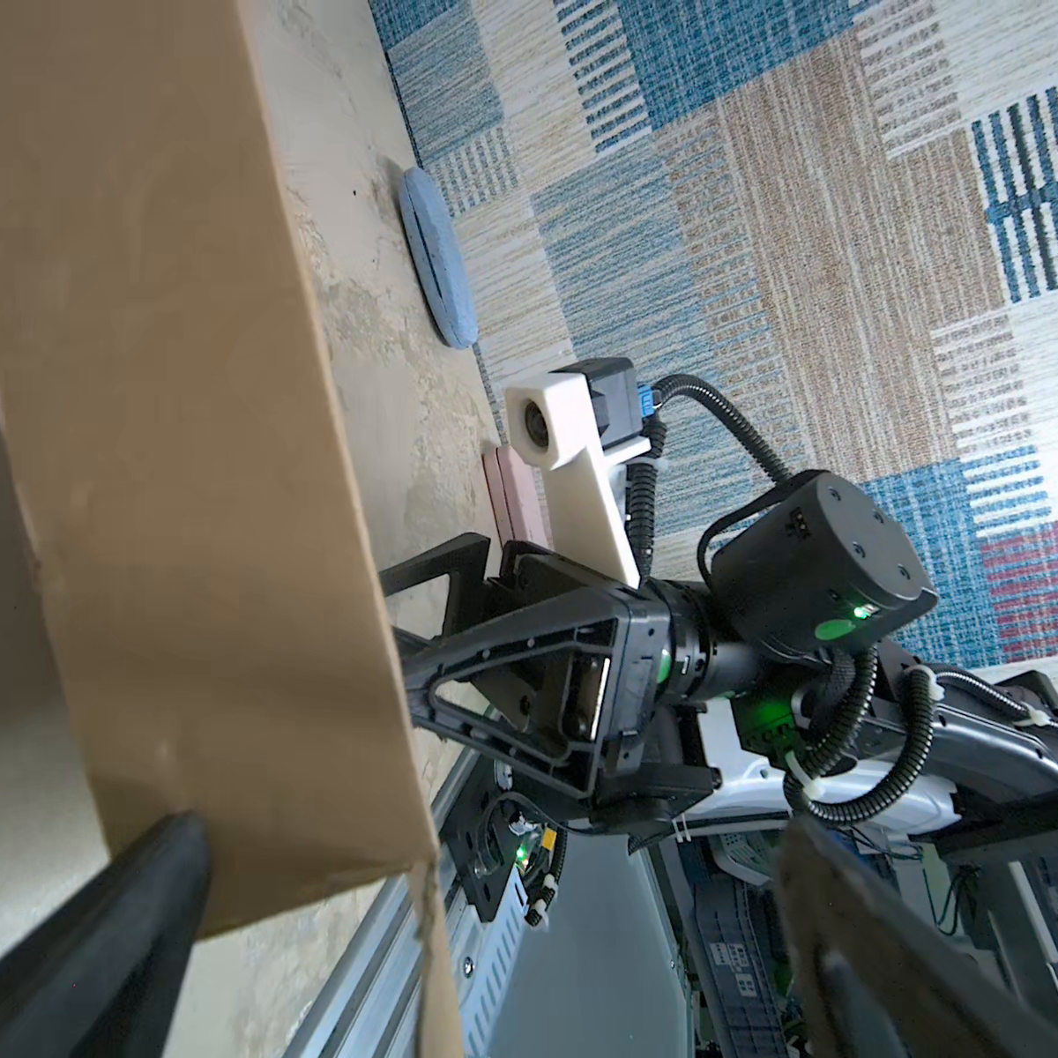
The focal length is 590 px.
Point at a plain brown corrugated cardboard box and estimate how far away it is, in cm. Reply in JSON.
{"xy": [89, 108], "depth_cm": 9.0}
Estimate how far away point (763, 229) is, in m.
0.613
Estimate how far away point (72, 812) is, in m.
0.186
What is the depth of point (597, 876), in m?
0.594
